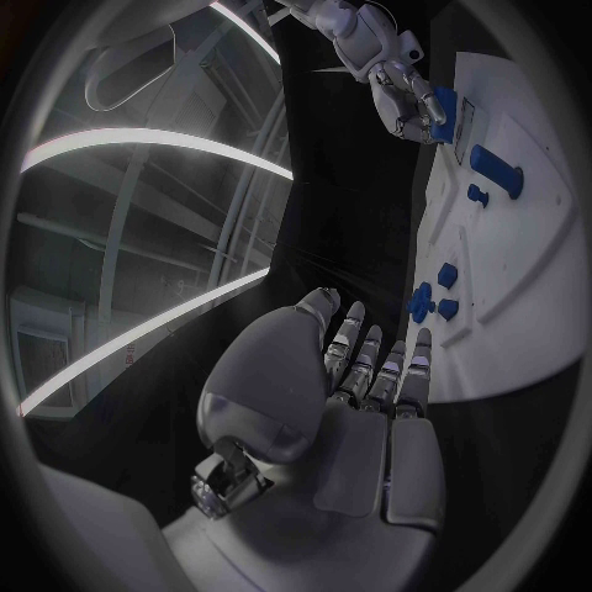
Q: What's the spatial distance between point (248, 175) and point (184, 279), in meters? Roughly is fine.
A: 1.54 m
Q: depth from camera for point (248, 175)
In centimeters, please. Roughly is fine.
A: 206 cm
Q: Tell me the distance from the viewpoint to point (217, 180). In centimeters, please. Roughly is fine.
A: 217 cm
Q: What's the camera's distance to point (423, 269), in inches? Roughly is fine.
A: 10 in
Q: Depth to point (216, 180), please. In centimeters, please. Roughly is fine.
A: 215 cm
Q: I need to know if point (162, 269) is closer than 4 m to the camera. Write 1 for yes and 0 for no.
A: 1
